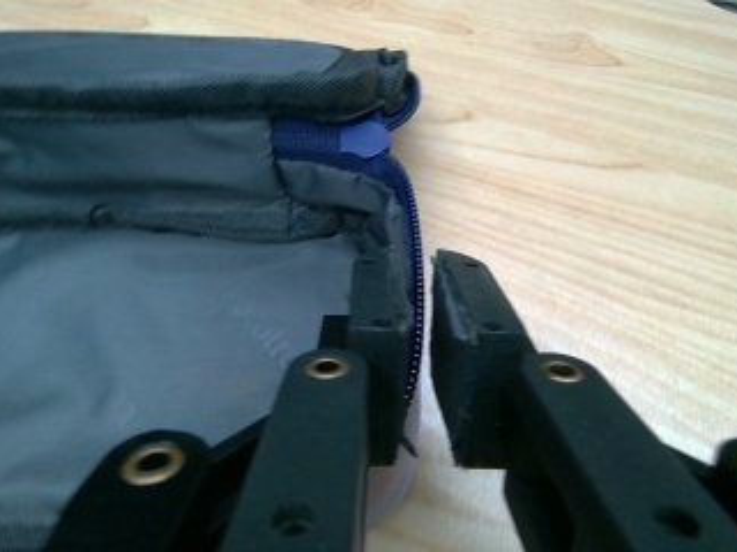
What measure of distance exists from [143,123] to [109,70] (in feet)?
0.07

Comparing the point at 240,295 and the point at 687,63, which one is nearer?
the point at 240,295

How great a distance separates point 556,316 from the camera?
147 mm

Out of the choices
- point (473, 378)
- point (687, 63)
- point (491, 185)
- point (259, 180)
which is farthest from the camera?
point (687, 63)

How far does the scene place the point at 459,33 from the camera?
23.3 centimetres

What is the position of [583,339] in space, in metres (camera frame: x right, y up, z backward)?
(0.062, -0.018, -0.142)

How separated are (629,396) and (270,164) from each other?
120 millimetres

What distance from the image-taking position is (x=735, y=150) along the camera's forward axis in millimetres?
184

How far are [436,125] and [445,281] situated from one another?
0.391ft

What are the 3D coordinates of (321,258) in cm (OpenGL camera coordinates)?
(-1.5, 0.5, -15.6)

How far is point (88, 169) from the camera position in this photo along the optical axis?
156mm

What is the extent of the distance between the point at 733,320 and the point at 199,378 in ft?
0.49

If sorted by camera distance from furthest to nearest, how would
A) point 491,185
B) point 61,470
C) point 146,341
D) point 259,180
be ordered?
point 491,185 → point 259,180 → point 146,341 → point 61,470

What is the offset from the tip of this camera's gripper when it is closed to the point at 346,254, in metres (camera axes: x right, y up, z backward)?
(-0.017, 0.013, -0.045)

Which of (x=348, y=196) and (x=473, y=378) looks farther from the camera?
(x=348, y=196)

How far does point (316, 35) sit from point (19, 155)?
0.458 feet

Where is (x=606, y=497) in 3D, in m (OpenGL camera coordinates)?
(0.024, -0.022, -0.050)

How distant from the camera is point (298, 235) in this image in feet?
0.53

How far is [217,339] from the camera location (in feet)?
0.43

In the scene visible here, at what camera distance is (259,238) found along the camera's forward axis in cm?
16.2

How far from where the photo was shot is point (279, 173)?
152mm

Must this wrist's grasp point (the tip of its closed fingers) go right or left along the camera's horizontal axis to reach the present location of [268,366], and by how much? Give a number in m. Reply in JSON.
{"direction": "left", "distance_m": 0.035}

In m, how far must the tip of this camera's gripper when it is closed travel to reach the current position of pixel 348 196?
0.05

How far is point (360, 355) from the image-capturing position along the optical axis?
0.08 meters

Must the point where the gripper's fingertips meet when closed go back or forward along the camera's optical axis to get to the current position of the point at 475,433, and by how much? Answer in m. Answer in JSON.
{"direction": "back", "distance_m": 0.032}

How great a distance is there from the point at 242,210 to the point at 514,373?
0.11 meters

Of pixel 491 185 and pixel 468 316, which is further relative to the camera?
pixel 491 185
